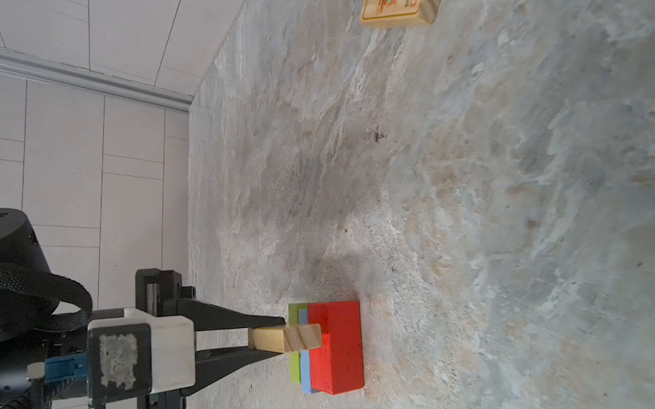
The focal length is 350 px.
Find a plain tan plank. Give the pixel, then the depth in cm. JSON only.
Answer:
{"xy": [288, 337], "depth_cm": 22.1}

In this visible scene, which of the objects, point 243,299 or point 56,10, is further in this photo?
point 56,10

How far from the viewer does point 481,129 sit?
0.20 m

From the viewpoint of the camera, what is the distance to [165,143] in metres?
0.81

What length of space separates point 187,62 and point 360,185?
0.59 m

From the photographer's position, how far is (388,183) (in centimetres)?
25.0

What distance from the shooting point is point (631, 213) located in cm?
14.0

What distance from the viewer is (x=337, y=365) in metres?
0.24

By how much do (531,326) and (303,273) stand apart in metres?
0.21

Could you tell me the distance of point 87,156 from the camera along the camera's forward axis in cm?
72.0

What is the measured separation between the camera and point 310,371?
25.4 cm

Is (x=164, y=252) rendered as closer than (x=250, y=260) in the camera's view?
No

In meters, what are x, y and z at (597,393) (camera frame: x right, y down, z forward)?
(0.107, 0.071, 0.139)

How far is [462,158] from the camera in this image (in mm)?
204

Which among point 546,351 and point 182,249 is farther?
point 182,249

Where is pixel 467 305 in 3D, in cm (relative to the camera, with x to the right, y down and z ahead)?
(7.5, 5.2, 18.9)

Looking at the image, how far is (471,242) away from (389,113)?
0.11 meters

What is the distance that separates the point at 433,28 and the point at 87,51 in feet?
2.31
